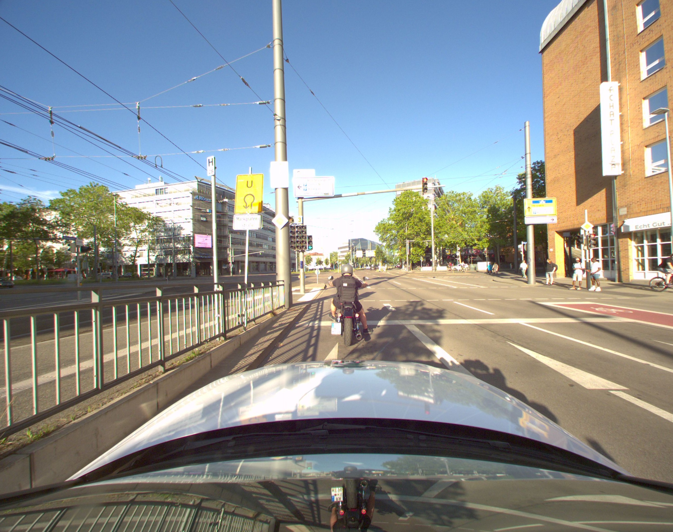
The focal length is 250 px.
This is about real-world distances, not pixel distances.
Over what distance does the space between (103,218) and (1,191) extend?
36806mm

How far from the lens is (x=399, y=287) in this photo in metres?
17.9

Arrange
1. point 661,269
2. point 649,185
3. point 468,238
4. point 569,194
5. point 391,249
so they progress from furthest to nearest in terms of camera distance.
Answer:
1. point 391,249
2. point 468,238
3. point 569,194
4. point 649,185
5. point 661,269

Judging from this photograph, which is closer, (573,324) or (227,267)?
(573,324)

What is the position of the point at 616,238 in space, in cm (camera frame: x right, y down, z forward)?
(1745, -163, 1596)

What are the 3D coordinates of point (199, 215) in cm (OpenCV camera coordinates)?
(-3741, -1258, 6621)

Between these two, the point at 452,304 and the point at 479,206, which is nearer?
the point at 452,304

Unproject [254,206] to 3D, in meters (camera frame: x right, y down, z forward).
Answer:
(-1.87, -1.23, 5.39)

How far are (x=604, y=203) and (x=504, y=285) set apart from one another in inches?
326

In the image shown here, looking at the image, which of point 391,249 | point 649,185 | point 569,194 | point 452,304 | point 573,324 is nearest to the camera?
point 573,324

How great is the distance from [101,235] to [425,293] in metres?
64.1

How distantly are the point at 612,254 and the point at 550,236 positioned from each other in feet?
16.6

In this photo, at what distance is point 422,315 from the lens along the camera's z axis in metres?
7.76

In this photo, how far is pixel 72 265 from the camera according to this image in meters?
75.6

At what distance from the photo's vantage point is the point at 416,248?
210ft

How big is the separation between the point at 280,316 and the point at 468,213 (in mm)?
61978

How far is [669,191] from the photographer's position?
40.0 feet

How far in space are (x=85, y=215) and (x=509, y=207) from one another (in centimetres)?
9124

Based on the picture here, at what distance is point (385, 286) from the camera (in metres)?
18.4

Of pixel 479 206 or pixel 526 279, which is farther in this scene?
pixel 479 206

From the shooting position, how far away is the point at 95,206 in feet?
160

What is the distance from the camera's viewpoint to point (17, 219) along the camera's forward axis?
3860 cm

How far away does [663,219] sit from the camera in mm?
13408
